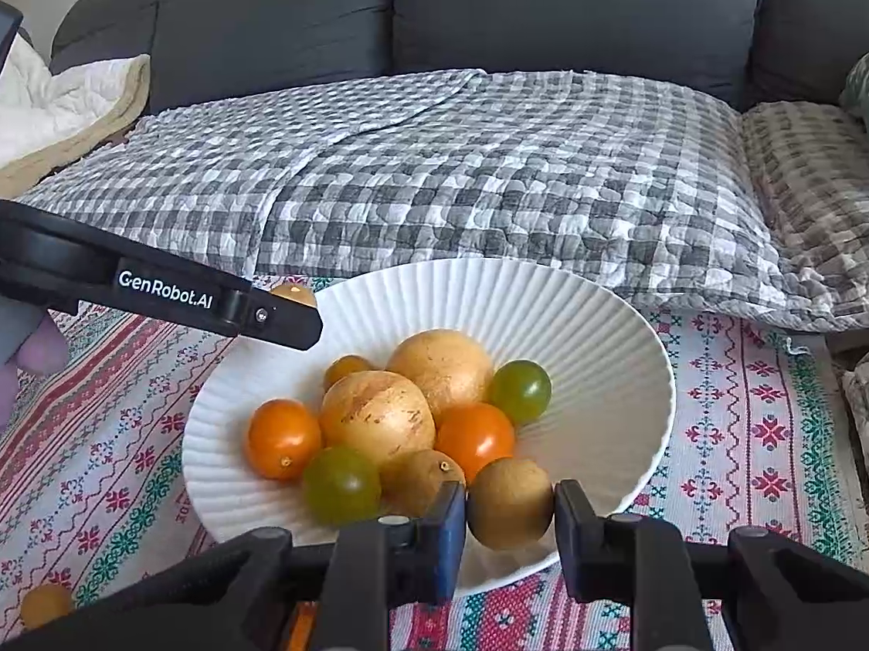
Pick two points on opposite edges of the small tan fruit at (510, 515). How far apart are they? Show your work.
True span ≈ 2.3 cm
Edges: (510, 458), (510, 549)
Apparent span = 549 − 458 = 91 px
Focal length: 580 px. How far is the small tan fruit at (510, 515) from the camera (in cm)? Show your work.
Distance from the camera = focal length × true span / apparent span = 580 × 2.3 / 91 = 14.7 cm
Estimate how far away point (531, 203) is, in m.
0.35
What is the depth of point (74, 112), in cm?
92.5
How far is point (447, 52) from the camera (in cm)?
77.6
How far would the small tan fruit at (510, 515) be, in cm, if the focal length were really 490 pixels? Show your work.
Distance from the camera = focal length × true span / apparent span = 490 × 2.3 / 91 = 12.4 cm
